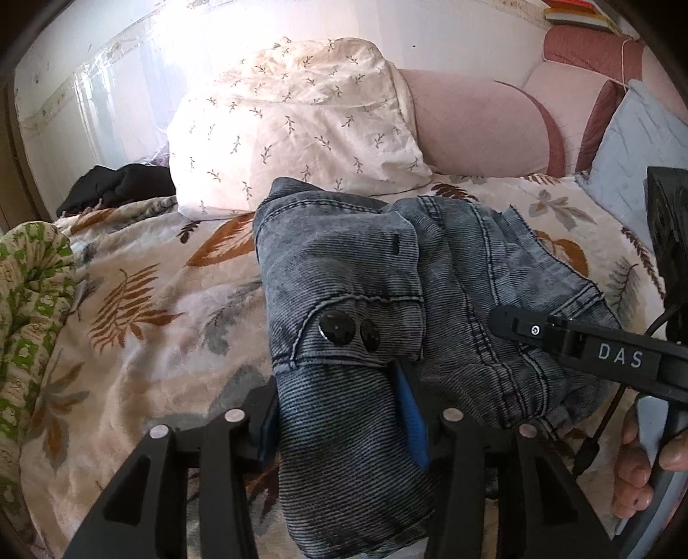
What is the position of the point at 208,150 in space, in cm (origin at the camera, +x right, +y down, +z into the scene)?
(-18.3, -20.3, 29.6)

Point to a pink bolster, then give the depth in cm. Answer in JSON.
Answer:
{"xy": [477, 124], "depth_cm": 36.5}

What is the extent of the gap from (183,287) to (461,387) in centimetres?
26.6

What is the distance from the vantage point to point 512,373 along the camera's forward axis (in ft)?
0.355

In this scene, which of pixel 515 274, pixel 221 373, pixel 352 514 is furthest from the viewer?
pixel 221 373

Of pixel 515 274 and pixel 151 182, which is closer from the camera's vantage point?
pixel 515 274

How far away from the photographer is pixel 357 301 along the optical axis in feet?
0.356

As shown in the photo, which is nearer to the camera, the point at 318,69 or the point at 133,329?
the point at 133,329

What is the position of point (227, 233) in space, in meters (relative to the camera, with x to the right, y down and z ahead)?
(-0.144, -0.079, 0.312)

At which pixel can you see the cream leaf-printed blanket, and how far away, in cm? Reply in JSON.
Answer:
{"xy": [141, 309], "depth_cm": 21.3}

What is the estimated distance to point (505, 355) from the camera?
0.121 metres

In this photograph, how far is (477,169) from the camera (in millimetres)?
408

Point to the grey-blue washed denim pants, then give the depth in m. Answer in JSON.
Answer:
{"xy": [369, 274], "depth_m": 0.122}

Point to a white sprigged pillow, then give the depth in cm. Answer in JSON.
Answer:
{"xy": [296, 124], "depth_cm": 27.9}

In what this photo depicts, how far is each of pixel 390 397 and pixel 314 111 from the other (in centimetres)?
33.3

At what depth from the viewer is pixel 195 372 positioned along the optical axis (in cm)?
17.6

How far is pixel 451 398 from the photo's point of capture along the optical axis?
0.102 m

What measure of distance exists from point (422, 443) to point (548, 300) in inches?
5.06

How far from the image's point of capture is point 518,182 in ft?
1.271

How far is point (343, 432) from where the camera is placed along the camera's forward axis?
0.083m

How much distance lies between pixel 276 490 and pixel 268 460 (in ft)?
0.263
